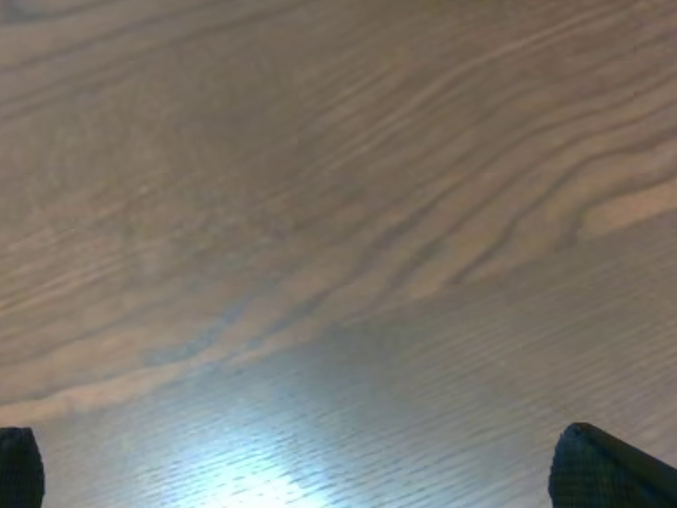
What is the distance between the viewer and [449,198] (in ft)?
1.117

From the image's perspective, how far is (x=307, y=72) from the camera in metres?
0.340

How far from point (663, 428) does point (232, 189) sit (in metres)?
0.290

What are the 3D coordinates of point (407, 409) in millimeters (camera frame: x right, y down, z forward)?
(41, 93, 343)

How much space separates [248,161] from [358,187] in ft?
0.224

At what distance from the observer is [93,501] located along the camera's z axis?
34.5cm

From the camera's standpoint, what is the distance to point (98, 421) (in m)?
0.345

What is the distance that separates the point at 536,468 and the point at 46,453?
11.96 inches

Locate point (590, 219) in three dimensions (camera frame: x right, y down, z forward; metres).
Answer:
(0.145, -0.020, 0.340)

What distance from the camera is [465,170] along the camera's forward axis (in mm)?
340

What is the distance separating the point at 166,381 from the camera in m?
0.344

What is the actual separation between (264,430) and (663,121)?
0.296 metres

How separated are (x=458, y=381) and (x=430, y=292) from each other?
5.6 centimetres

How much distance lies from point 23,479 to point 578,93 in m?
0.341

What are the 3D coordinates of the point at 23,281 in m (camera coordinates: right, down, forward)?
(-0.200, 0.018, 0.343)

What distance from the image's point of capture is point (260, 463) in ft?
1.129

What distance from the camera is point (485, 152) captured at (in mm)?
340

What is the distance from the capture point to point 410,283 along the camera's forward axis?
342 mm
